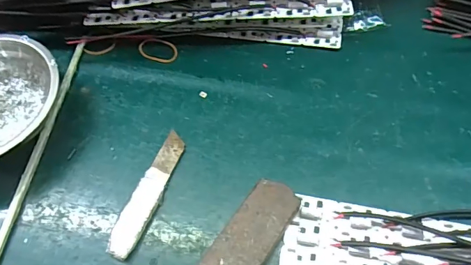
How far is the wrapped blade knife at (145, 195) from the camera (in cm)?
31.0
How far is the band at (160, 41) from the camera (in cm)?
38.4
